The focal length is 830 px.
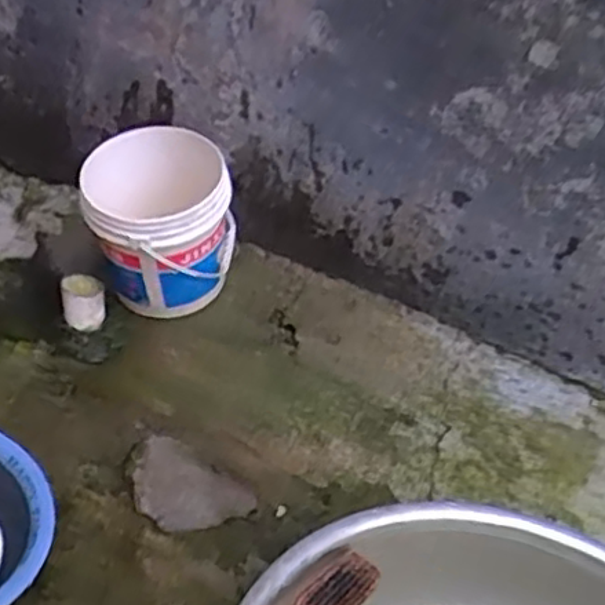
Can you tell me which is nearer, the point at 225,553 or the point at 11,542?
the point at 11,542

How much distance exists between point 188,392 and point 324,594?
1.759 feet

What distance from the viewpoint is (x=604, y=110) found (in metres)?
1.230

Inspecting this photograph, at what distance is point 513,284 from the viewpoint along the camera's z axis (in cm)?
144.0

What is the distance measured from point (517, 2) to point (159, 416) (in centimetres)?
81.6

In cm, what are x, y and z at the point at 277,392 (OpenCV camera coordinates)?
(-4.4, 15.6, 143.4)

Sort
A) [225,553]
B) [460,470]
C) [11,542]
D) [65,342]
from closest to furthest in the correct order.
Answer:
[11,542]
[225,553]
[460,470]
[65,342]

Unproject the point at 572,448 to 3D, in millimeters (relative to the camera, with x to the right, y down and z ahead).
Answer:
(446, 245, 1408)

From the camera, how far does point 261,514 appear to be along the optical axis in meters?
1.250

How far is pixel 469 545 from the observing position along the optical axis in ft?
3.534

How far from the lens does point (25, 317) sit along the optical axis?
153.8cm

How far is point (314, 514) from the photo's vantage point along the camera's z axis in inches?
49.93

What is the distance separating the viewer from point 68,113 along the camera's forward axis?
5.477 ft

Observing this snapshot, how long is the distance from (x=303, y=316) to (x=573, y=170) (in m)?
0.513

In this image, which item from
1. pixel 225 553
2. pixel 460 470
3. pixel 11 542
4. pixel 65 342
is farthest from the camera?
pixel 65 342

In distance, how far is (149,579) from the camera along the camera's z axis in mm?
1119

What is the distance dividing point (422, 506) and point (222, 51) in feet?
2.761

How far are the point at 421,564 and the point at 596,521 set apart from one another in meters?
0.398

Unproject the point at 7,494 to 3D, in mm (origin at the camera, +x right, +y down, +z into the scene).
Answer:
(-403, 261, 1079)

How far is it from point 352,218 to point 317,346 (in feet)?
0.772

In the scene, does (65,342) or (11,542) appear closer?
(11,542)

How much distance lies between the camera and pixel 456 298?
150.2 centimetres

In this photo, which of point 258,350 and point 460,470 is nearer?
point 460,470
